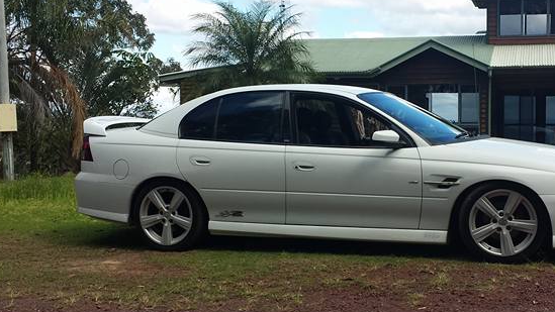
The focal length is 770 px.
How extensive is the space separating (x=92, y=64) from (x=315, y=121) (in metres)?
15.0

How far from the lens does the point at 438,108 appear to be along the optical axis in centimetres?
2105

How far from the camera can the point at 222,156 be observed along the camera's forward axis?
22.4 feet

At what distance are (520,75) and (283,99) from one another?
15619 mm

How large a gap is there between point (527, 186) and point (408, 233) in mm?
1026

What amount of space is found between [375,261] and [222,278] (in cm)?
129

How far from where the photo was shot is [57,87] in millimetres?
17956

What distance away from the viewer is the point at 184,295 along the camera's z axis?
5.17m

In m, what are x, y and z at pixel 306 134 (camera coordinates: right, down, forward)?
(0.26, -0.19, 6.72)

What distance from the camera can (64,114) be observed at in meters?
18.7

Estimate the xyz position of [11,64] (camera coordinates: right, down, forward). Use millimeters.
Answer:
(-6004, -2085, 18032)

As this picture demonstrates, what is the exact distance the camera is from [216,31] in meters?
18.9

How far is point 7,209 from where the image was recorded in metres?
10.3

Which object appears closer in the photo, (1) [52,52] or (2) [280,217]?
(2) [280,217]

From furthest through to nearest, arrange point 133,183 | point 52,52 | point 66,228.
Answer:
point 52,52 → point 66,228 → point 133,183

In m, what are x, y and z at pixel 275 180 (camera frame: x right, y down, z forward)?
(-0.01, 0.21, 6.63)

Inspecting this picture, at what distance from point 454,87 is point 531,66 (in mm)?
2569

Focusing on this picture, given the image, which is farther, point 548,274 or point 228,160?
point 228,160

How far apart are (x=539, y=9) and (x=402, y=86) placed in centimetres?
461

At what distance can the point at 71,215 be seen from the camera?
9.62m

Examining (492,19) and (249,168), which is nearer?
(249,168)

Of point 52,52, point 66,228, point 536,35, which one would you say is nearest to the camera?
point 66,228

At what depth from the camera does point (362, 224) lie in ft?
20.9
